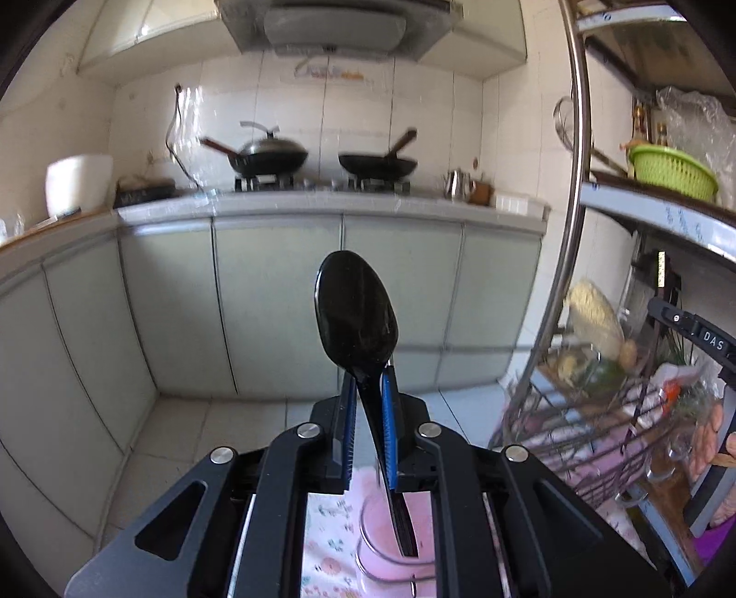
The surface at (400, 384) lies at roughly 1097 mm from the camera.
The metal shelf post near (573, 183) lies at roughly 394 mm from the camera.
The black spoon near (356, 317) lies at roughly 123 mm from the camera.
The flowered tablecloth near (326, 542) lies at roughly 219 mm from the camera.
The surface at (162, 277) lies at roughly 738 mm from the camera.
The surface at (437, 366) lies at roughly 1095 mm from the camera.
